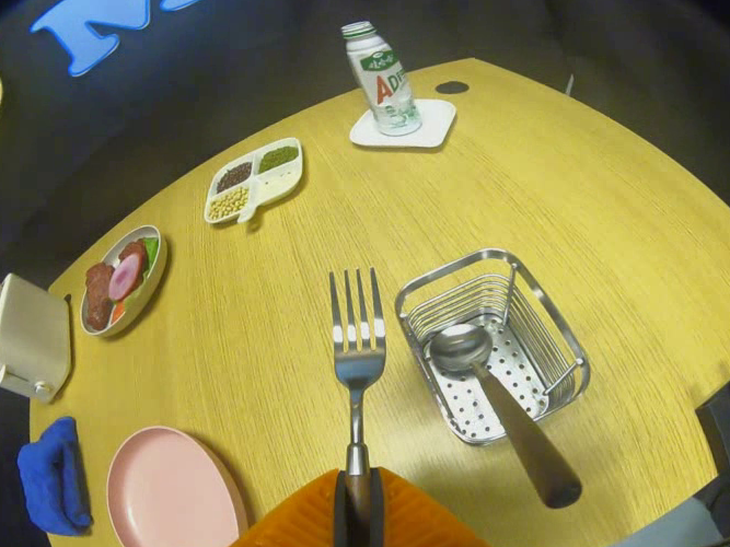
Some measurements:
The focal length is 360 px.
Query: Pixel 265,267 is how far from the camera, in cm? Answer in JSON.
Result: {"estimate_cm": 40.6}
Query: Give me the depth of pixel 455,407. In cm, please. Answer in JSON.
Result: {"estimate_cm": 22.7}
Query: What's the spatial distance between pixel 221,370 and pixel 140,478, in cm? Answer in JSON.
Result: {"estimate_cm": 18.0}
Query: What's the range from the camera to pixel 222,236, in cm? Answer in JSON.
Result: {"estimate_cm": 47.9}
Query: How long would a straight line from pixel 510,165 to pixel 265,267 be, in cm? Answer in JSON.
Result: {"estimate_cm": 31.4}
